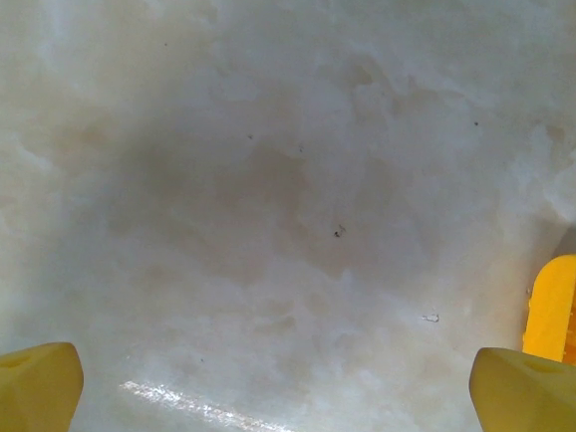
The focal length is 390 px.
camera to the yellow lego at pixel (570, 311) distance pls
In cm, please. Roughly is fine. 16 cm
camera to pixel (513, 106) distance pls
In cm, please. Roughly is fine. 18 cm
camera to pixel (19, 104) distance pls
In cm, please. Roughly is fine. 14 cm
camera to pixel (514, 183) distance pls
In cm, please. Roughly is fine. 18 cm
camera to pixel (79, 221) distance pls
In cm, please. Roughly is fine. 15 cm
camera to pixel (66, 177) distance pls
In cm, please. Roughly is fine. 15 cm
